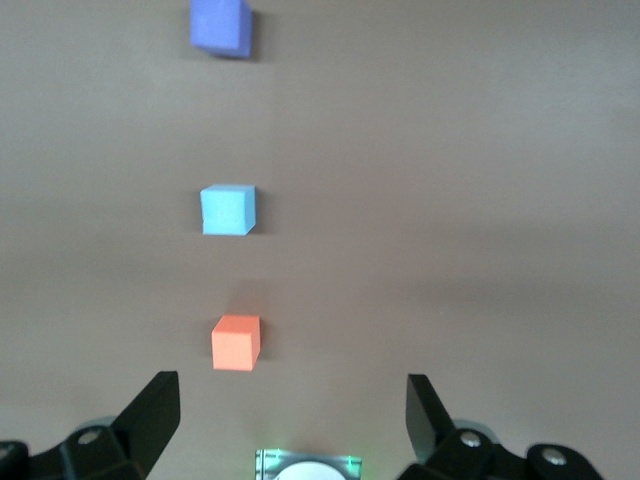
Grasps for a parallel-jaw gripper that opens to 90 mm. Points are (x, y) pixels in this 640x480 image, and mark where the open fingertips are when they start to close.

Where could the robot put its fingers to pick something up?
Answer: [[226, 237], [232, 178]]

